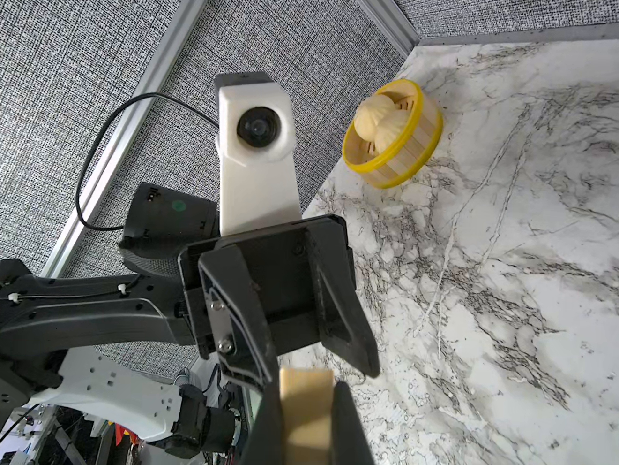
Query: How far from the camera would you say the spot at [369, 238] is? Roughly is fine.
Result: 0.52 m, roughly.
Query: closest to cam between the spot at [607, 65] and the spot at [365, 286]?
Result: The spot at [607, 65].
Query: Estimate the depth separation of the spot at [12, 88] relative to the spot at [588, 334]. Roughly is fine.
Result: by 0.27 m
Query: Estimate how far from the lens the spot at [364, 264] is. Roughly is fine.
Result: 0.50 m.
